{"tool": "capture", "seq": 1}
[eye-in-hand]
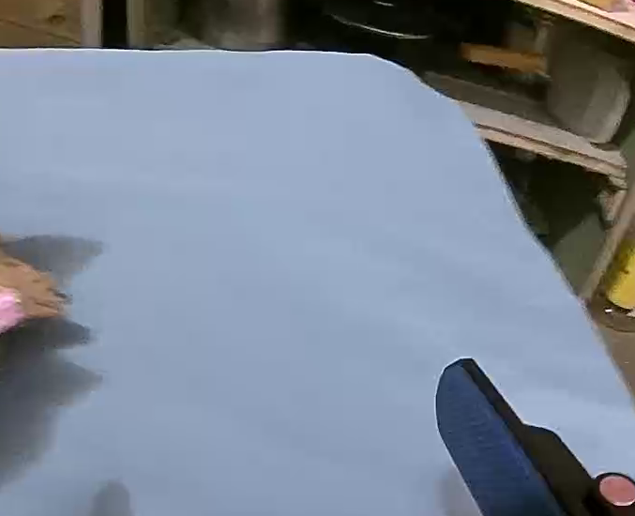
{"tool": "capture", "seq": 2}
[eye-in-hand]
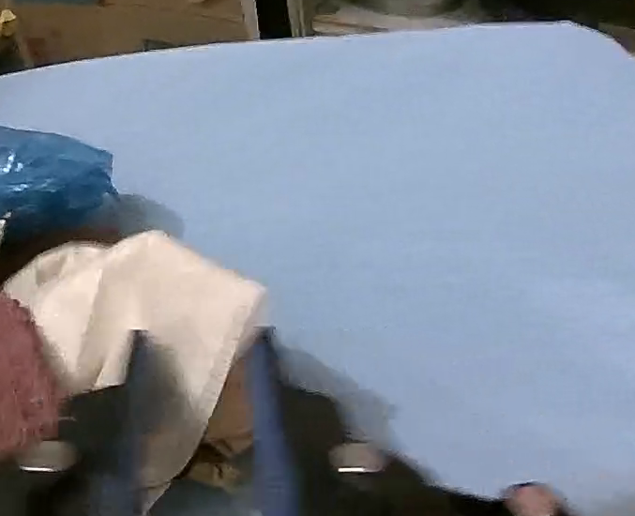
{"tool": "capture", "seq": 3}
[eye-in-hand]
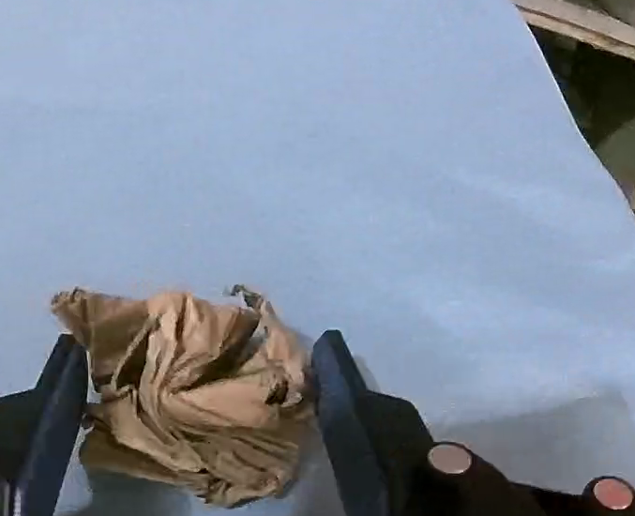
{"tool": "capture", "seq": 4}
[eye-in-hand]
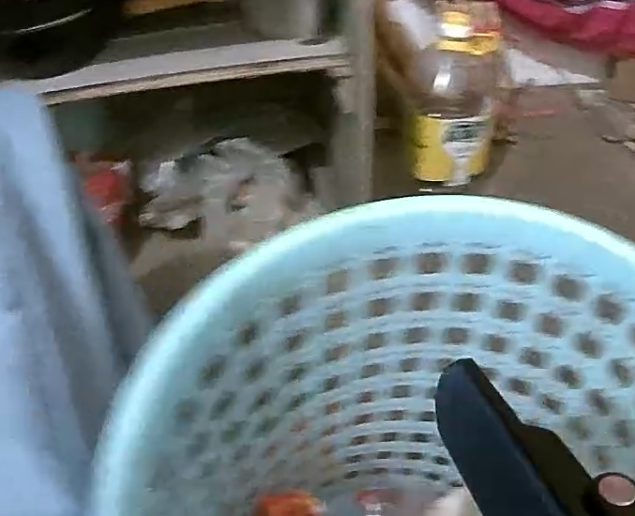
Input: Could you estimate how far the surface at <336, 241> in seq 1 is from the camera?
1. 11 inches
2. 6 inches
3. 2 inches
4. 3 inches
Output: 1
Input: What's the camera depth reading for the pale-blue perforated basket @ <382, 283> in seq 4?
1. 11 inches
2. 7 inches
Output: 1
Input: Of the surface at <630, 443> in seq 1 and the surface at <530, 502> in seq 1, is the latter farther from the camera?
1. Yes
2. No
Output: 2
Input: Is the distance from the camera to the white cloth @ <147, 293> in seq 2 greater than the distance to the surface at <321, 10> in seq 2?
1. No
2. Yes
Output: 1
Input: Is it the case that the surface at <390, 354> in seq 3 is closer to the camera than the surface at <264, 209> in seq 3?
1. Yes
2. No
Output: 1
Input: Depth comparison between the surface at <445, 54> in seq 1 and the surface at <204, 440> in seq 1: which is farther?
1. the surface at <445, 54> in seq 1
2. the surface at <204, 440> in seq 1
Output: 1
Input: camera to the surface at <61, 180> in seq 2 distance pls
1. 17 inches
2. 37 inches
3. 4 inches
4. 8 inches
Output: 4
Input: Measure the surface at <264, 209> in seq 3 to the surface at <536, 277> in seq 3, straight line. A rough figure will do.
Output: 3 inches
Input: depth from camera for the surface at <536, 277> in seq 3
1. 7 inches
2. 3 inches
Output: 1
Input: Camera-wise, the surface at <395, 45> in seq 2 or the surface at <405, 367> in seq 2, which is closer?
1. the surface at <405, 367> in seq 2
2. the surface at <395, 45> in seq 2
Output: 1
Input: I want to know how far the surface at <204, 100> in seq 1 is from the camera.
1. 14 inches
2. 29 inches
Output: 1
